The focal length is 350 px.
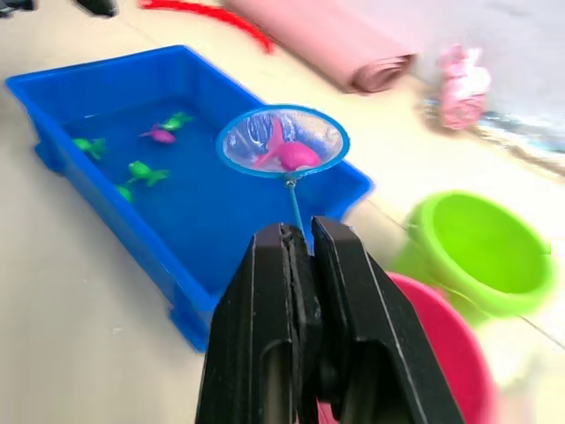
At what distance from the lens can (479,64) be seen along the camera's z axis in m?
0.635

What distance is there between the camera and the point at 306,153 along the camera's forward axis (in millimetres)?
207

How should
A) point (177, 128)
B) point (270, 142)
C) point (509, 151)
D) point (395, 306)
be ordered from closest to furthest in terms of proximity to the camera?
point (395, 306) → point (270, 142) → point (177, 128) → point (509, 151)

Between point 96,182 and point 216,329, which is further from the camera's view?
point 96,182

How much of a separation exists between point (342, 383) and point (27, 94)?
14.94 inches

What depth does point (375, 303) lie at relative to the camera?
0.200 ft

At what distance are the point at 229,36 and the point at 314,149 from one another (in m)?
0.552

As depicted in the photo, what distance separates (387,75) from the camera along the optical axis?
62.0 cm

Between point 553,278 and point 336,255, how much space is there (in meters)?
0.290

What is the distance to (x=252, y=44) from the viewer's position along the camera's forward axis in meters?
0.654

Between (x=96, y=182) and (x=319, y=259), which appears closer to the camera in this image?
(x=319, y=259)

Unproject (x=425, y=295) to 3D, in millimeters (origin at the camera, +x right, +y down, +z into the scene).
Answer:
(100, 60, 241)

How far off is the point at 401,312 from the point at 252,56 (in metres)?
0.638

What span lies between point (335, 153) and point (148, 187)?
0.215 metres

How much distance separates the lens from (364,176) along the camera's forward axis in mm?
333

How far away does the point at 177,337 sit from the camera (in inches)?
10.60

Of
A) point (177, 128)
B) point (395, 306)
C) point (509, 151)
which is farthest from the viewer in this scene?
point (509, 151)

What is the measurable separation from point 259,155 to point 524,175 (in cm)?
52.6

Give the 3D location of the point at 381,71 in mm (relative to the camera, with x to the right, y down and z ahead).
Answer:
(175, -244, 607)

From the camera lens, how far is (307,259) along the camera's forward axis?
2.92 inches

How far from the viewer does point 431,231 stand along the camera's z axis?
0.868 ft

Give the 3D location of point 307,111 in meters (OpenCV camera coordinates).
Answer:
(0.015, -0.060, 0.212)

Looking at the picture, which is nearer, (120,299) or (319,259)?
(319,259)
